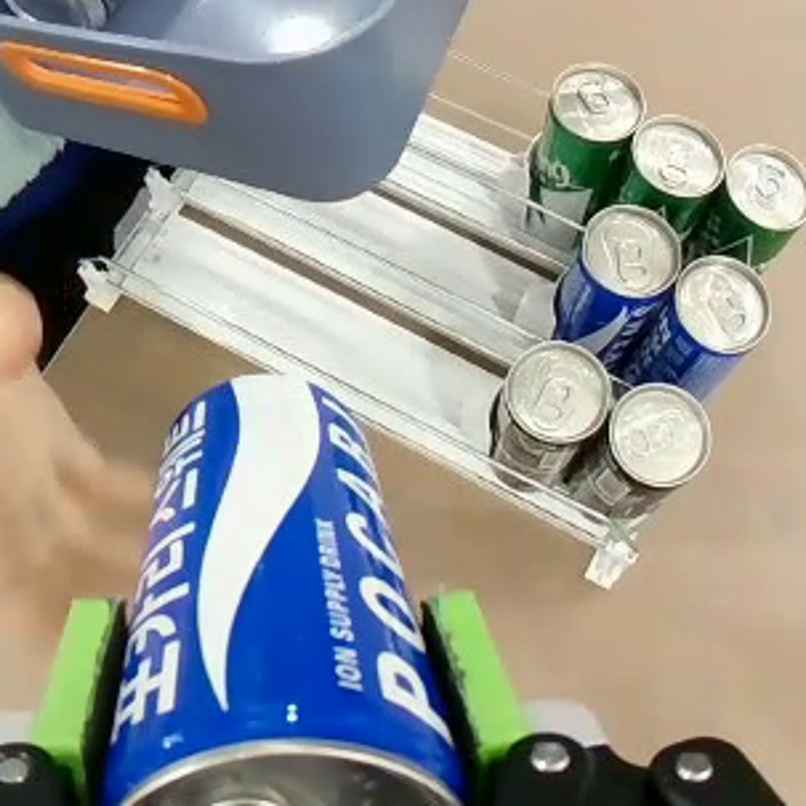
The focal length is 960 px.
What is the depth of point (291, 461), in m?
0.17
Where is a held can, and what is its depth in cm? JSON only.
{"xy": [272, 607], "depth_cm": 12.5}
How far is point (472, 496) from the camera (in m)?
0.56
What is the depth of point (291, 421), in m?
0.18
